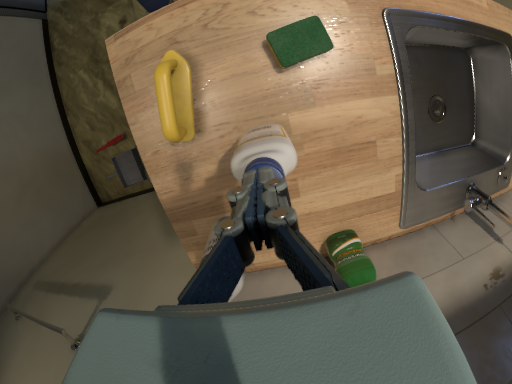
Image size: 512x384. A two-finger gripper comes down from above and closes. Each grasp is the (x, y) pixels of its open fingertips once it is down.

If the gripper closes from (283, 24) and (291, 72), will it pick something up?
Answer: Yes

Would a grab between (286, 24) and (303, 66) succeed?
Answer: Yes

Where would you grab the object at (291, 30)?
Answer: [[286, 22], [309, 65]]

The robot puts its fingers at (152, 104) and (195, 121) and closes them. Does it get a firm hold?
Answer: Yes

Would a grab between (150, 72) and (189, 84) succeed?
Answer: Yes

